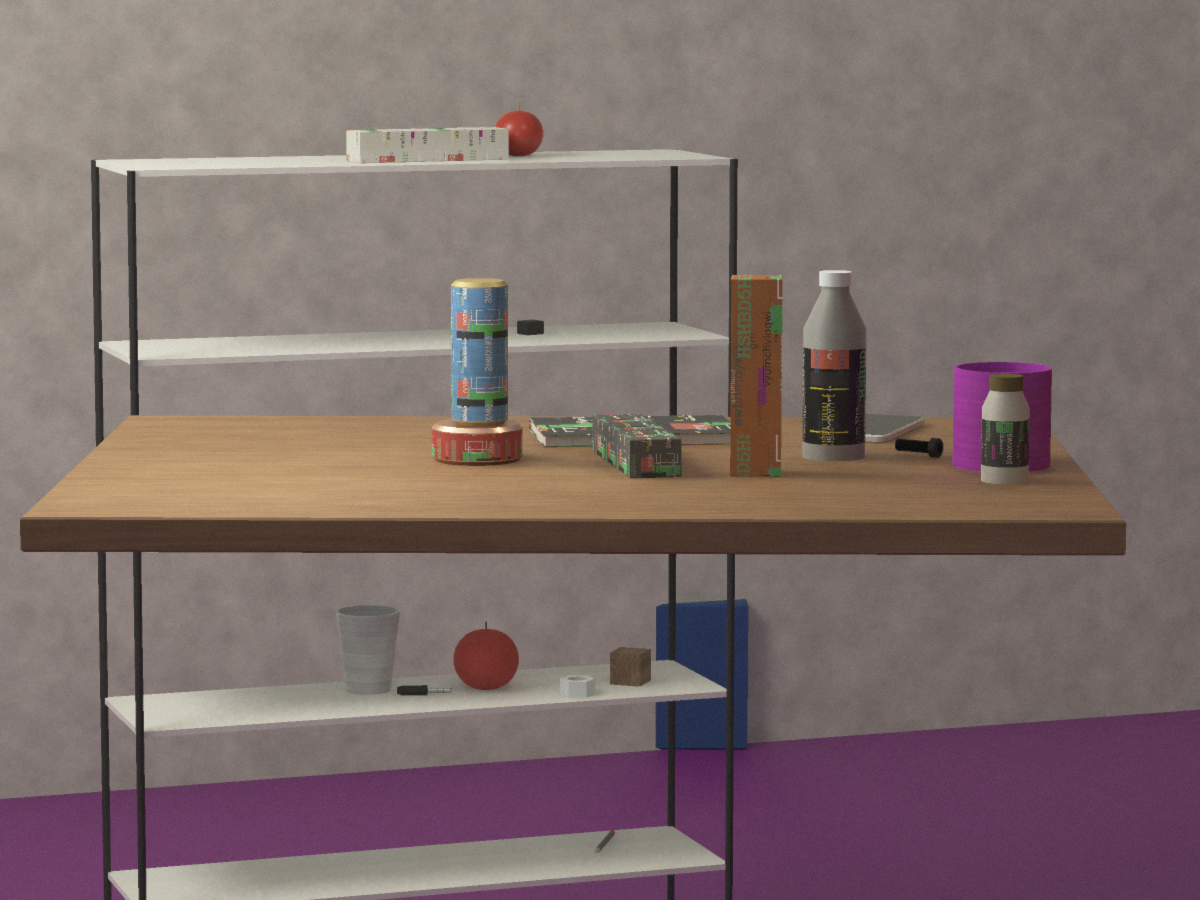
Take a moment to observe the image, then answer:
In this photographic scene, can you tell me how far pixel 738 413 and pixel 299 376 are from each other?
280.4 cm

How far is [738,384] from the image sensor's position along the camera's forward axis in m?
3.335

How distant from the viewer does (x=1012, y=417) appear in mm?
3295

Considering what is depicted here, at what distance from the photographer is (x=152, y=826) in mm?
5817

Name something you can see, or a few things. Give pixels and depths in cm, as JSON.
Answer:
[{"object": "bottle", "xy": [1005, 431], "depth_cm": 329.7}, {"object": "can", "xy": [477, 443], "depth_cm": 340.4}]

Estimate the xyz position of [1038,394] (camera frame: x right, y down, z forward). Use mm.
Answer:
(403, -51, 3377)

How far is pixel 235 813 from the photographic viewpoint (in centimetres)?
590.4

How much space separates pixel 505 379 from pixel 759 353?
0.253 m

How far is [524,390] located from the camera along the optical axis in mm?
6203

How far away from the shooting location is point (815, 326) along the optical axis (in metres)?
3.437

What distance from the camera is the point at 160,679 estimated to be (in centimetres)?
606.1

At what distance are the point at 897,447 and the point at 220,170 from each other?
3.825 ft

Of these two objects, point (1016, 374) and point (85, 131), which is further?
point (85, 131)

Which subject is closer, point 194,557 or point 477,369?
point 477,369

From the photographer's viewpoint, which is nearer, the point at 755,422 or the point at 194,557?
the point at 755,422

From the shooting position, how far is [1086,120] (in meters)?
6.479

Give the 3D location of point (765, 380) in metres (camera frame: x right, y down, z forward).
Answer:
(0.150, -0.063, 3.333)

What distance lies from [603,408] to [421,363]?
334mm
